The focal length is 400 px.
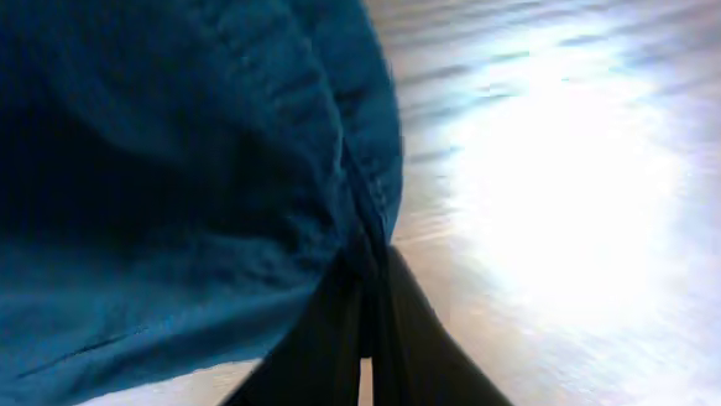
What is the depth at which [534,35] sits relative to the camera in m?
0.08

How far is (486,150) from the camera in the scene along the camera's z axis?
0.10 meters

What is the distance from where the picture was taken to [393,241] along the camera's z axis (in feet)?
0.38

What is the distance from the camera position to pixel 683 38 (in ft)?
0.29

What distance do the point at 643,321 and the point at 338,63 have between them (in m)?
0.17

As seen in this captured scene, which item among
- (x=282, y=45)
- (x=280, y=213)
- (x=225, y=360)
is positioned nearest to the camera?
(x=282, y=45)

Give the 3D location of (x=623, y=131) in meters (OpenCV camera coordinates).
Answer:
(0.069, -0.019, 0.102)

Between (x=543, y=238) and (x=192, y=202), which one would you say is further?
(x=543, y=238)

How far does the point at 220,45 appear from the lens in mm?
84

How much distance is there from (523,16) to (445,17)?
17 millimetres

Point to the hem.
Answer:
(369, 272)

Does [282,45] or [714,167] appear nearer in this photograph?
[282,45]

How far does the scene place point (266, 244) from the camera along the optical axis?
0.360ft

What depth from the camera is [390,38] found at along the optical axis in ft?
0.27

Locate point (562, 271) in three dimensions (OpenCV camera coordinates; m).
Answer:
(0.069, 0.023, 0.135)

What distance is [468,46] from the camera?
3.29 inches

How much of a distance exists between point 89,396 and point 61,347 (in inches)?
1.18

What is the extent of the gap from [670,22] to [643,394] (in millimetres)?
206
